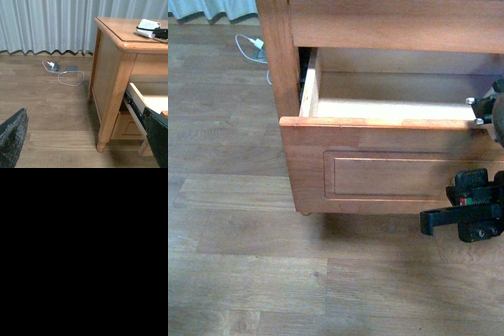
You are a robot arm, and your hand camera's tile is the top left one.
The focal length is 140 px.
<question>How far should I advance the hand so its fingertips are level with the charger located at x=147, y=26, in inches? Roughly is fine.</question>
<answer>about 12 inches</answer>
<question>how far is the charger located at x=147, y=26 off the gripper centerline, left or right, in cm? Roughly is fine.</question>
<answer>right 19 centimetres</answer>
